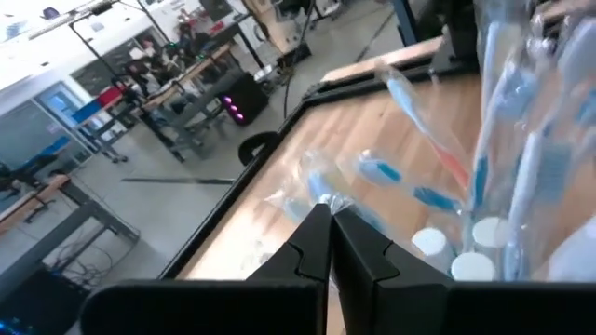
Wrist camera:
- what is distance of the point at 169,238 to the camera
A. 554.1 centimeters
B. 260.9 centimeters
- B. 260.9 centimeters
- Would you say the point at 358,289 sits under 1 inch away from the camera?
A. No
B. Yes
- A. No
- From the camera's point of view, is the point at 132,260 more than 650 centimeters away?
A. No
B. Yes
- A. No
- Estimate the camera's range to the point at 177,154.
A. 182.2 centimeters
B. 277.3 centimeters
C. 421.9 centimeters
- C. 421.9 centimeters
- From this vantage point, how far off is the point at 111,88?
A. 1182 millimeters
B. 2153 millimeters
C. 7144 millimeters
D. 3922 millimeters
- D. 3922 millimeters
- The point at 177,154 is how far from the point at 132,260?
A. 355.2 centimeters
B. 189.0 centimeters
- B. 189.0 centimeters
